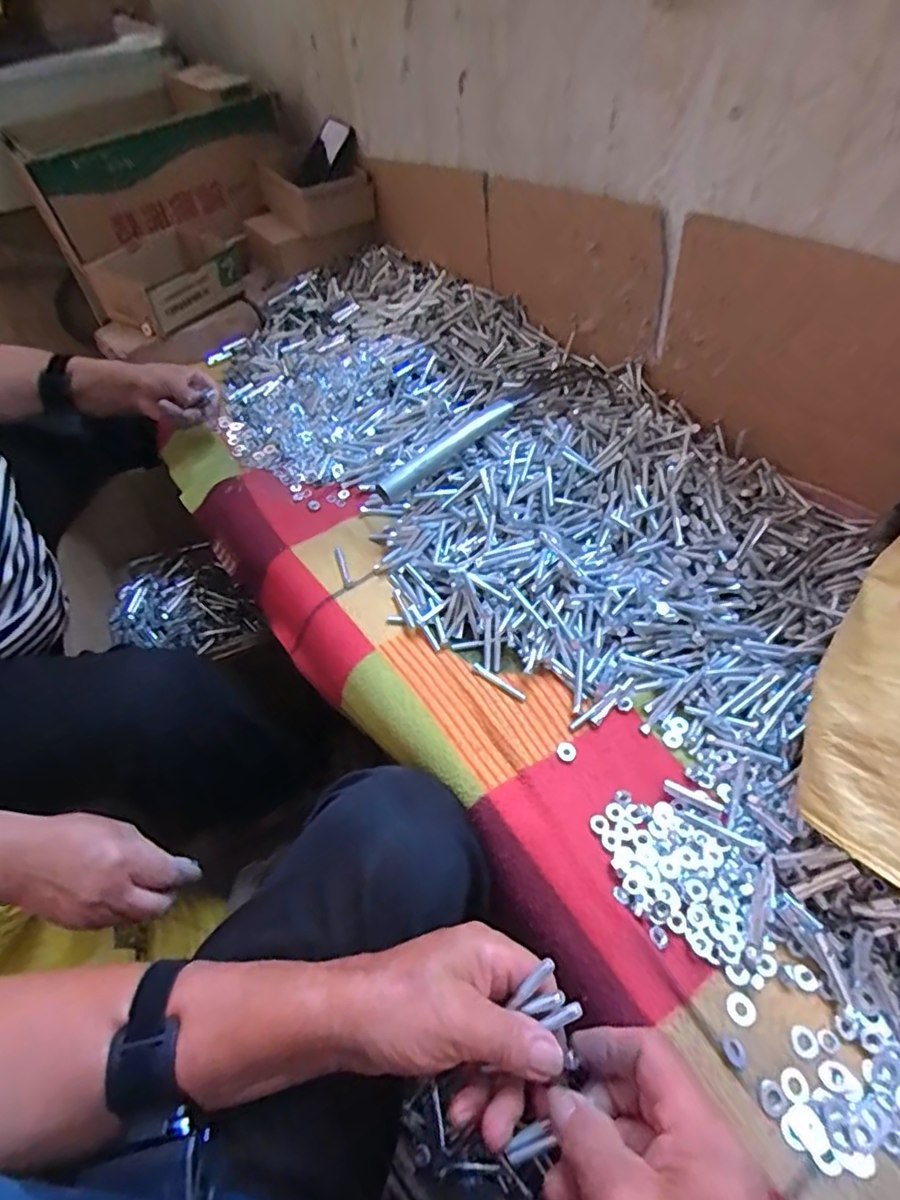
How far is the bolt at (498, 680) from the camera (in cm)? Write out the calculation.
Edge pixels: (471, 664), (525, 701)
Actual span: about 6.1 cm
Apparent span = sqrt((525 - 471)^2 + (701 - 664)^2) = 65 px
Focal length: about 580 px
Depth = focal length * actual span / apparent span = 580 * 6.1 / 65 = 54.4 cm
